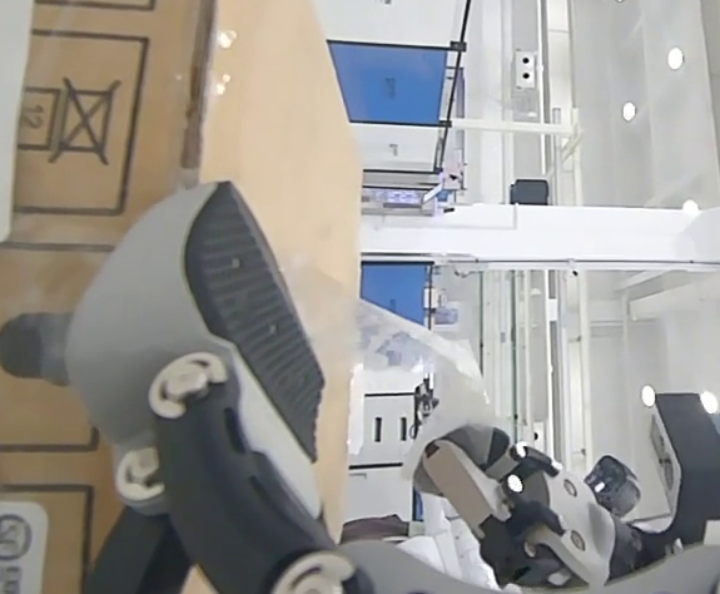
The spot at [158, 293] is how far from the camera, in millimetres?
102
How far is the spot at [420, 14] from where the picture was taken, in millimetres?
3445
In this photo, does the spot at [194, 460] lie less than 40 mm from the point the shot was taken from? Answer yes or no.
No
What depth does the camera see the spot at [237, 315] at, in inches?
4.2
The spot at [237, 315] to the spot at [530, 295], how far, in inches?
272.2
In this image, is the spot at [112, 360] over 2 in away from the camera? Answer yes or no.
Yes
